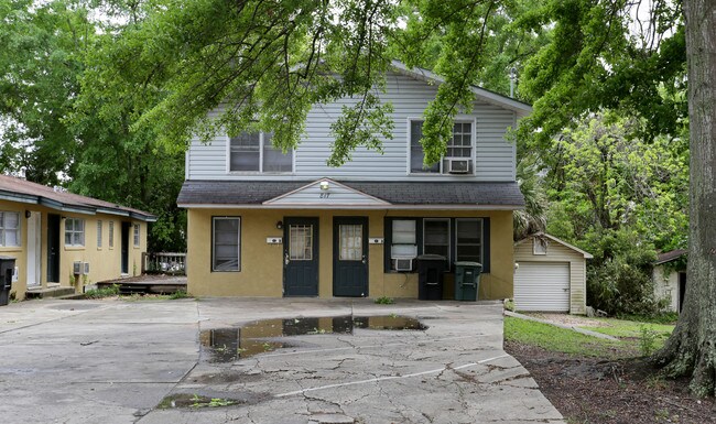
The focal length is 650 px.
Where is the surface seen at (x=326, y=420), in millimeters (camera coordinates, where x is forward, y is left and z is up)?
(5938, 285, -1893)

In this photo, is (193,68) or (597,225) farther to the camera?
(597,225)

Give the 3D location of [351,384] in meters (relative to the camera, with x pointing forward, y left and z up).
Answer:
(7.27, 0.07, -1.92)

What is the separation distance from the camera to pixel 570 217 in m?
26.9

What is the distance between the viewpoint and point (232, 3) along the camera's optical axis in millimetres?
8219

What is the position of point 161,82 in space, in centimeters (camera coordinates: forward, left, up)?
(952, 286, 189)

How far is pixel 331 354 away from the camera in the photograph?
919 centimetres

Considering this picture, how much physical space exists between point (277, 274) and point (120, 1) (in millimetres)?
17543

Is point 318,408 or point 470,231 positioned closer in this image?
point 318,408

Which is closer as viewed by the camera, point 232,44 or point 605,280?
point 232,44

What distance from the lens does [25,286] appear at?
17.4m

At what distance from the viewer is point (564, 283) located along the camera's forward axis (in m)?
22.4

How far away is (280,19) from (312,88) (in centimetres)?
250

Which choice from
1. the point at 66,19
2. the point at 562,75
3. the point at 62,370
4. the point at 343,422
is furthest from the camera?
the point at 66,19

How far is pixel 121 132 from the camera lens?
29.7 metres

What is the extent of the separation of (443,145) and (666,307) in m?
14.7

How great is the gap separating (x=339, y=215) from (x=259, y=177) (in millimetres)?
2405

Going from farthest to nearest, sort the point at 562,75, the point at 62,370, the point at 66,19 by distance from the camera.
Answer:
1. the point at 66,19
2. the point at 562,75
3. the point at 62,370

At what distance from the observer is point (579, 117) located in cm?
1327

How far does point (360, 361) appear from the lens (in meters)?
8.62

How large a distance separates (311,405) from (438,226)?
11853 millimetres

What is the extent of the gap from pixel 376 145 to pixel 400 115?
224 inches

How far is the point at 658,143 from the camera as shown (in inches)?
918
